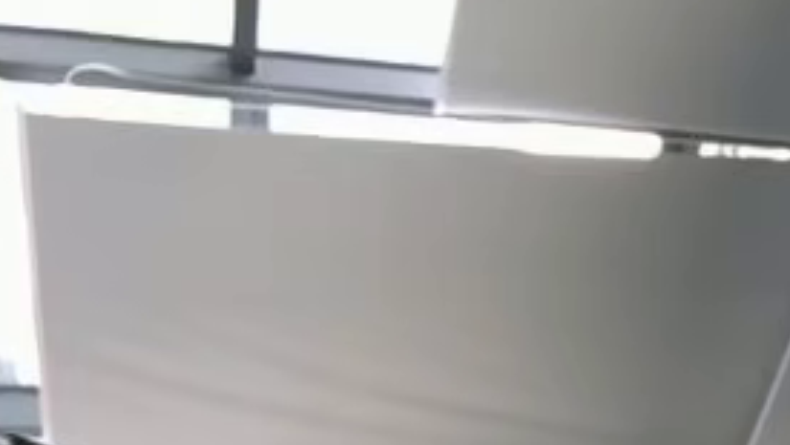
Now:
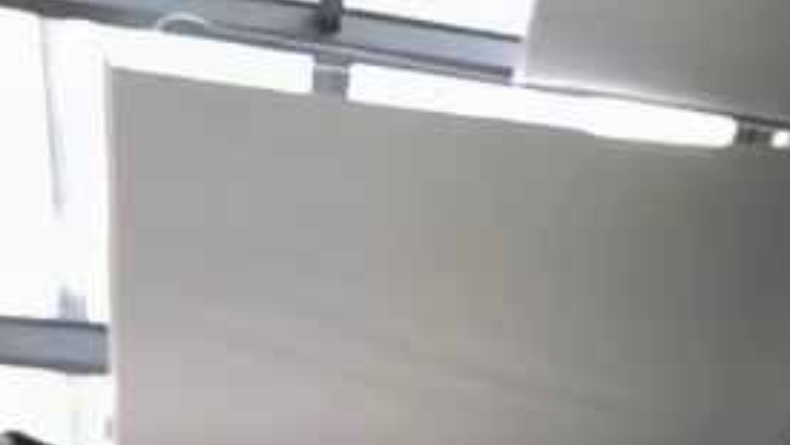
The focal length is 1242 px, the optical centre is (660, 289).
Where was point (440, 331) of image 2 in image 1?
[380, 366]
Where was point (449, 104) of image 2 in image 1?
[374, 132]
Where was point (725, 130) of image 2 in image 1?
[651, 144]
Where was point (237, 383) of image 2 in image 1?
[175, 433]
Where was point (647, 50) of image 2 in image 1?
[567, 71]
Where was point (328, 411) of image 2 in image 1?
out of view
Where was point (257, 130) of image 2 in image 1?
[179, 168]
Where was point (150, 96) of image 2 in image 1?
[68, 140]
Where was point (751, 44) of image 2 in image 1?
[664, 59]
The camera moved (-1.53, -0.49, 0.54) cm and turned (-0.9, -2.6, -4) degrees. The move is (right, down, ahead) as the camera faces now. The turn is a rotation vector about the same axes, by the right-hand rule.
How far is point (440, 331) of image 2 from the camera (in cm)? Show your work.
Same point in image 1: (380, 366)
Lens distortion: small
With the camera's turn undone = (380, 366) rotated by (0.9, 2.6, 4) degrees = (435, 328)
Disparity in x = 435 − 440 = -5 px, too small to triangulate
Estimated depth ≈ 259.9 cm
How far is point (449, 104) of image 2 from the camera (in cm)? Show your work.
Same point in image 1: (374, 132)
Lens distortion: small
With the camera's turn undone = (374, 132) rotated by (0.9, 2.6, 4) degrees = (444, 96)
Disparity in y = 96 − 104 = -8 px, too small to triangulate
Estimated depth ≈ 227.5 cm
